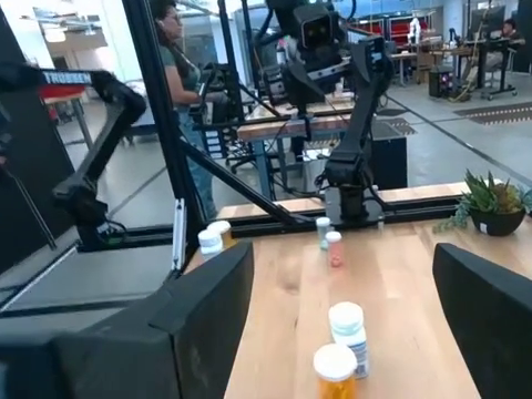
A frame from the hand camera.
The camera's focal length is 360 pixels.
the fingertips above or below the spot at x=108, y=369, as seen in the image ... above
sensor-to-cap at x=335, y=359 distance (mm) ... 384
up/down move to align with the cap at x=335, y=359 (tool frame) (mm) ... down 241
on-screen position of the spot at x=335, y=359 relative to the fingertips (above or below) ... below
